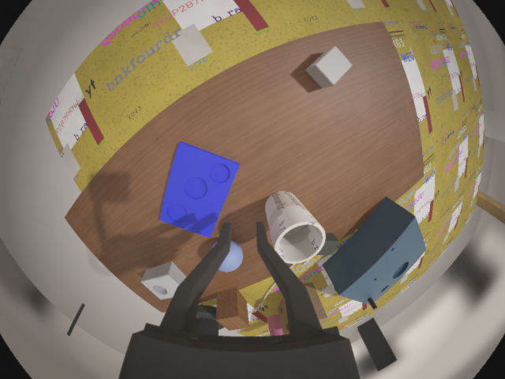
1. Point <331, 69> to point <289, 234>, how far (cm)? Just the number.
18.7
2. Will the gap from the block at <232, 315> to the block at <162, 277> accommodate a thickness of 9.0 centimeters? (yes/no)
no
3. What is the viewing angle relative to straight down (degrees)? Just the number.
23
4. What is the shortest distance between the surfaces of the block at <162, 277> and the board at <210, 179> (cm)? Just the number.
7.5
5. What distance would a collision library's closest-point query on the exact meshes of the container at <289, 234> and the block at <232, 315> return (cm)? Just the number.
14.5
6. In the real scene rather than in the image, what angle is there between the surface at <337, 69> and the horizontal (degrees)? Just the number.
0
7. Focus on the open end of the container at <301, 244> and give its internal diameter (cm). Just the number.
4.3
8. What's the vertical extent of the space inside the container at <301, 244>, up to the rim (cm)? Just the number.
7.3
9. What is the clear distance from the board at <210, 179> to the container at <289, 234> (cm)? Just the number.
4.8
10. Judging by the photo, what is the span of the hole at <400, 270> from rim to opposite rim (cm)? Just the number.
4.1
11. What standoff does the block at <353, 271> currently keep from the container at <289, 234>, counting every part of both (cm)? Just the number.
11.7
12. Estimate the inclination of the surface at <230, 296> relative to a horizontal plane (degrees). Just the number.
90
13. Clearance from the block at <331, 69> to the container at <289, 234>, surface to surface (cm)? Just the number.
12.9
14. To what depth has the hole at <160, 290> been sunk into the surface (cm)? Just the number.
1.1
